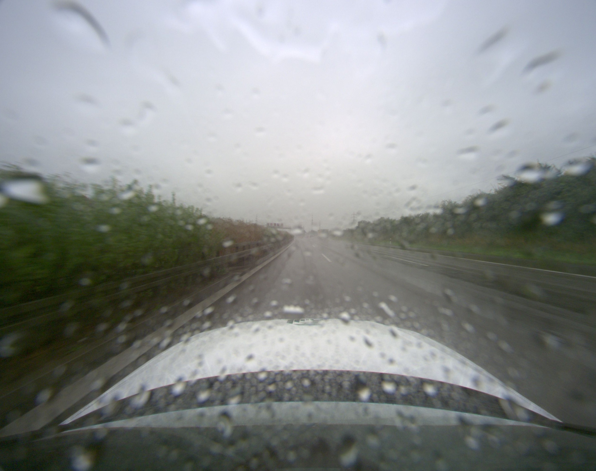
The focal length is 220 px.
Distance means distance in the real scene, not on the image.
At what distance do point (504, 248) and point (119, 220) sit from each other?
81.9ft

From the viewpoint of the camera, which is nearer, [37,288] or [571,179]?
[37,288]

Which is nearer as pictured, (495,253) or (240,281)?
(240,281)

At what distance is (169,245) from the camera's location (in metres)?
4.71

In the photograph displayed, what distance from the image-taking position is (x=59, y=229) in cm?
277

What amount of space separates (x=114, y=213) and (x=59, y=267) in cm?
115

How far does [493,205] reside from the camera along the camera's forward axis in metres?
23.4

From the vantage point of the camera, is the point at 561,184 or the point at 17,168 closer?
the point at 17,168

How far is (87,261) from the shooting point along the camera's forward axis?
3019 millimetres

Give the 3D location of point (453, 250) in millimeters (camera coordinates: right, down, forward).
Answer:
(13965, 1511, 20617)

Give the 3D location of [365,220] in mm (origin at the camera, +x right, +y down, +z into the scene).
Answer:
(19544, -4254, 68823)

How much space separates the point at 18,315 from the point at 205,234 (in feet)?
14.4

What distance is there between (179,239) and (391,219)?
51288mm

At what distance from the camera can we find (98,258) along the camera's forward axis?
10.6 feet

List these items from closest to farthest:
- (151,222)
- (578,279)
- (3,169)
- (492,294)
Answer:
(3,169), (151,222), (492,294), (578,279)

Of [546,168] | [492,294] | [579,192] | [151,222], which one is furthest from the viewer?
[546,168]

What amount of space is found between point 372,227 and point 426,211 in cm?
1989

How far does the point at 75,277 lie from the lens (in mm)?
2971

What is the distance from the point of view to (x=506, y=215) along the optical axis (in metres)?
21.9

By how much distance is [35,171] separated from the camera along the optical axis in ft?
8.93

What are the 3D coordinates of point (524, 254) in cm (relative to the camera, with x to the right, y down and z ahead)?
(1455, 133, 1460)

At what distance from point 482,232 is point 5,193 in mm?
29970

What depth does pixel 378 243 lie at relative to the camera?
133 feet
